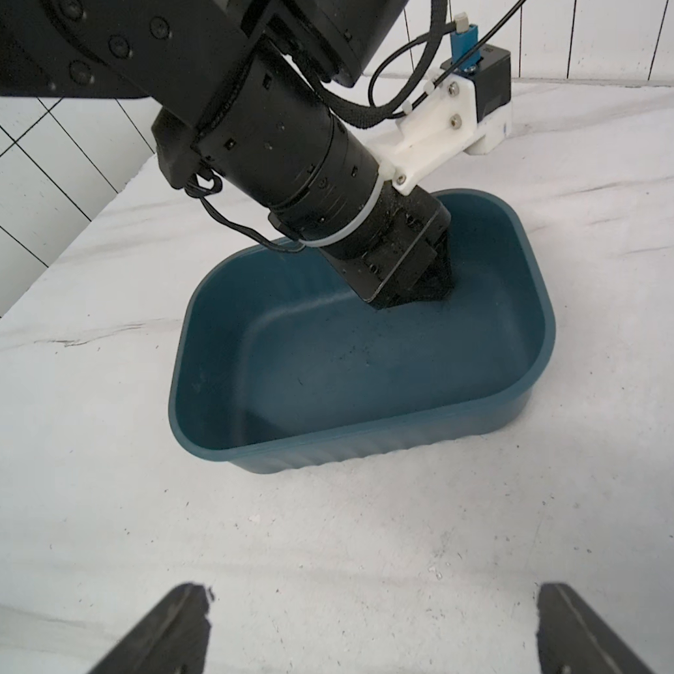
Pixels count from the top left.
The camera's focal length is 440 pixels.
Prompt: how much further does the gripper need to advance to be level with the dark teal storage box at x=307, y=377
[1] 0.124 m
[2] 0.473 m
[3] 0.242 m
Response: 3

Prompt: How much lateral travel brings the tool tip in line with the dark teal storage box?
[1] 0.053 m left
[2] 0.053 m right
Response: 1

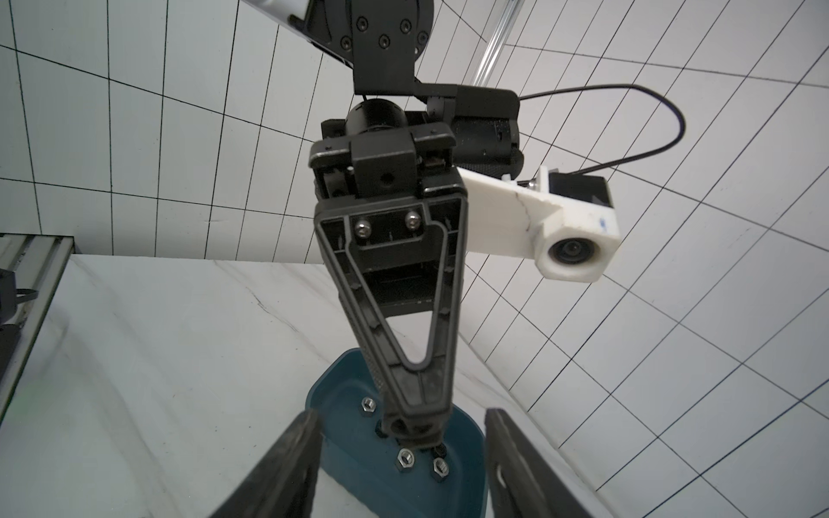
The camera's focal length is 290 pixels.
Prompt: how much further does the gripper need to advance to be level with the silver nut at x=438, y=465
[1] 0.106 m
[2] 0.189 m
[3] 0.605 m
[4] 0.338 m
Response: 2

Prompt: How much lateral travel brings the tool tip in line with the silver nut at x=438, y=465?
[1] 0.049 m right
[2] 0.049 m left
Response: 1

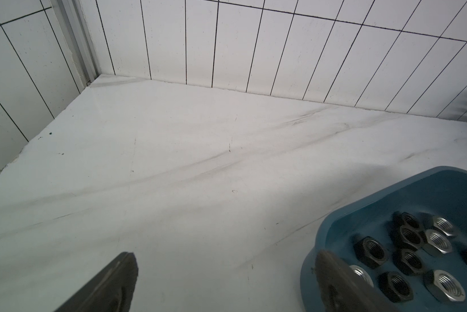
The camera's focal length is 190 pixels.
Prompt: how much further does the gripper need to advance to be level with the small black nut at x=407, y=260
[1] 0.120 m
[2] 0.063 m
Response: 2

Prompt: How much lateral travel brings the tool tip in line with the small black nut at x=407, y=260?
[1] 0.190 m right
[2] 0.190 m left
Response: 1

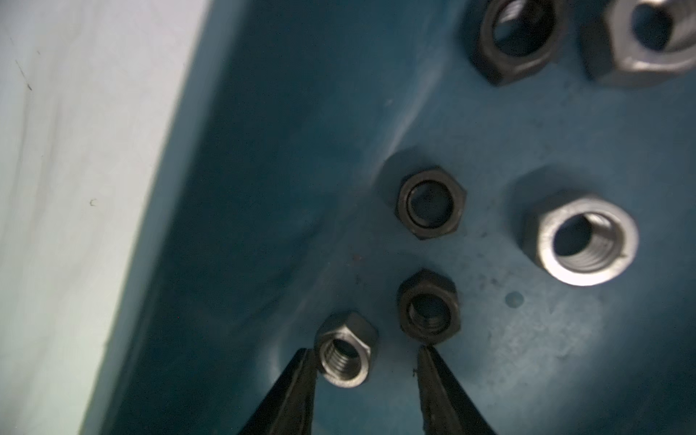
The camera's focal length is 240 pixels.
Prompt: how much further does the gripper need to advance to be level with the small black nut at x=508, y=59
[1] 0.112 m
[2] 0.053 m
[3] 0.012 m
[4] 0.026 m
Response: 3

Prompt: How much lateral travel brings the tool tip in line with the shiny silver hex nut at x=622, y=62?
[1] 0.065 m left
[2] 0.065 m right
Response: 2

